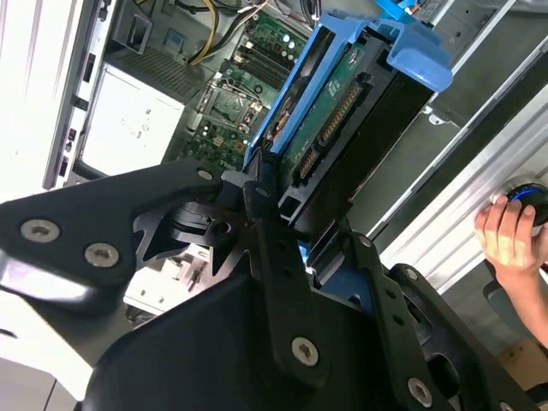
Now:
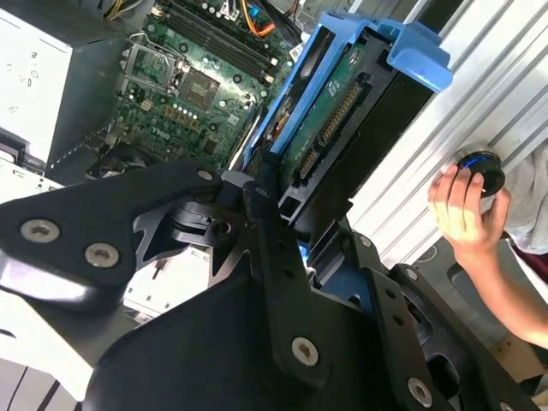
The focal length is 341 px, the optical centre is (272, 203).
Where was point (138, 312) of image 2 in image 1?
hidden
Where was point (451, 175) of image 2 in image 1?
[501, 206]
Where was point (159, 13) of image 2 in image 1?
[241, 60]
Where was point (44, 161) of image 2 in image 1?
hidden
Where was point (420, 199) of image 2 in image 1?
[465, 223]
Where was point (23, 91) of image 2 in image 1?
[132, 141]
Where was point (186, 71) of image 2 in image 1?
[258, 110]
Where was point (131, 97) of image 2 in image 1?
[204, 133]
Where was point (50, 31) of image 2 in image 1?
[164, 90]
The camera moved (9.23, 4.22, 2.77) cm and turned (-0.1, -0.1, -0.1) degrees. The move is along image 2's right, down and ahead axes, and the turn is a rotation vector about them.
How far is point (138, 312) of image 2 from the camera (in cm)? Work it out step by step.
Match in image 1: hidden, so can't triangulate
Estimated depth ≈ 71.2 cm
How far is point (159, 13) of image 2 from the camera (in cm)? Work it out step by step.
Match in image 1: (241, 60)
Lens distortion: small
Without the rotation = (241, 60) rotated by (0.1, 0.1, 0.1) degrees = (242, 59)
Shift in x = 242 − 159 = 83 px
Pixels from centre = 242 − 272 = -30 px
Depth = (focal length × move right − pixels from centre × move ahead) / shift = (341 × 9.23 − (-30) × 2.77) / 83 = (3147.43 − (-83.1)) / 83 = 3230.53 / 83 = 38.9 cm
